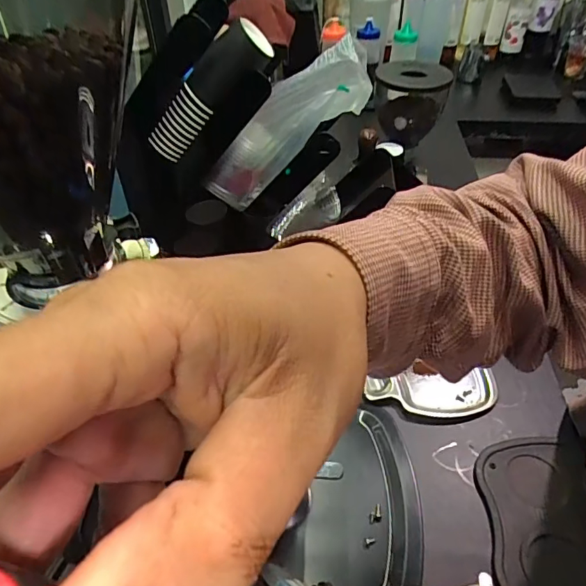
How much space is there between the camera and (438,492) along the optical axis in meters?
0.545

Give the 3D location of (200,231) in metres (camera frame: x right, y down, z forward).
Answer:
(-0.160, -0.106, 0.817)

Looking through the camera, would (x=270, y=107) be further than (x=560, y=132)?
No

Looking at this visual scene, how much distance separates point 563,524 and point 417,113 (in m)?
0.792

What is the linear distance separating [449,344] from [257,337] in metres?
0.157

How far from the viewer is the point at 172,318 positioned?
0.309 feet

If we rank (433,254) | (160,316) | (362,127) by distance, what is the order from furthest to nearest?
(362,127)
(433,254)
(160,316)

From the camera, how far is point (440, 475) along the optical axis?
55.9cm

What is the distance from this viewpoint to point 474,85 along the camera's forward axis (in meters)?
1.404

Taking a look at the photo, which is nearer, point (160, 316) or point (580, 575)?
point (160, 316)

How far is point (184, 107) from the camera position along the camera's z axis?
0.560 meters

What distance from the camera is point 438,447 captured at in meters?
0.582

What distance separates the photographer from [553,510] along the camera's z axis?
51.7cm

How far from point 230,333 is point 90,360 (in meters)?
0.031

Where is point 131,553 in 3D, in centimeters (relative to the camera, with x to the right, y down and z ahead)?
(-2.7, 4.4, 8.0)

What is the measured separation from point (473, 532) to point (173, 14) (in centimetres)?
114.6

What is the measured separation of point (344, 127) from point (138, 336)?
825mm

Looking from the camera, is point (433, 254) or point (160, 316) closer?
point (160, 316)

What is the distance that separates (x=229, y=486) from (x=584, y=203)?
0.266 metres

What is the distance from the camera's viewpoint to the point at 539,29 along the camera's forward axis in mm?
1438

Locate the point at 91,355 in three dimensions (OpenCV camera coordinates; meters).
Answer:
(-0.034, 0.011, 0.081)

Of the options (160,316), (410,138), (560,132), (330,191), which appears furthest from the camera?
(560,132)

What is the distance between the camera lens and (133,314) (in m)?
0.090
